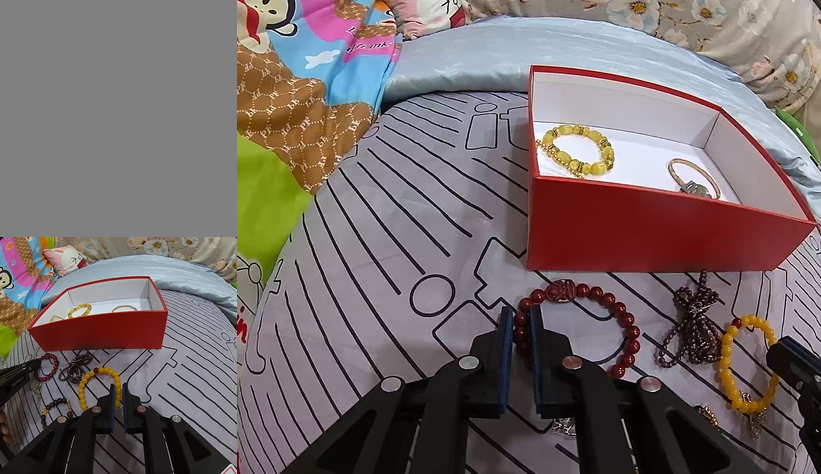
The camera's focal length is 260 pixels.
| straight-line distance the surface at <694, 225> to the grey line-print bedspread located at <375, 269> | 180mm. |
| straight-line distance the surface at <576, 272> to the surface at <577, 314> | 25mm. |
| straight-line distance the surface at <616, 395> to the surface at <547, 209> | 73mm. |
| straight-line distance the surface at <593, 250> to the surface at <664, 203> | 44mm. |
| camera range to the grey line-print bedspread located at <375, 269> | 136mm. |
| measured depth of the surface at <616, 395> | 60mm. |
